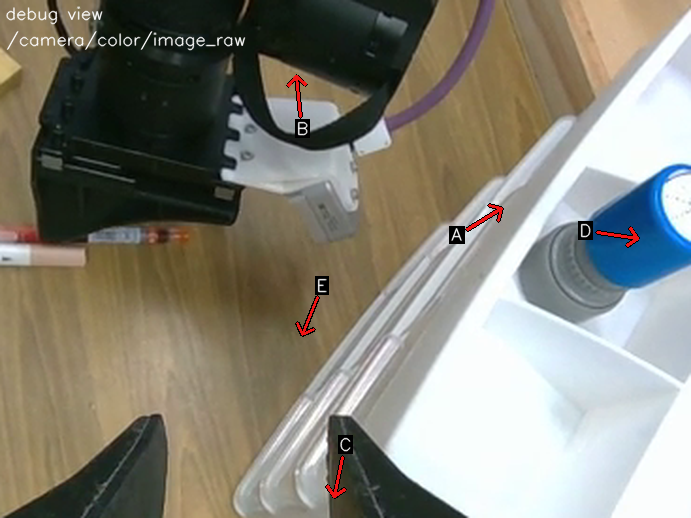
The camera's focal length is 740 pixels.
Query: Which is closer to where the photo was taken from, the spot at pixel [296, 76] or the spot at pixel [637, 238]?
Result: spot at pixel [637, 238]
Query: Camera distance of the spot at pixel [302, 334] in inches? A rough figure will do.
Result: 18
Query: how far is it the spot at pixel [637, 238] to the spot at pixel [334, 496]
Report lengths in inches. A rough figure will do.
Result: 5
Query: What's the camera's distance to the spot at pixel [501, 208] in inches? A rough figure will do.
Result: 13
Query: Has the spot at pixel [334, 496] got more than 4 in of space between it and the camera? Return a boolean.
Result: true
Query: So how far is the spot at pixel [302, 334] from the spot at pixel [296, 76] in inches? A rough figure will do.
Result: 7
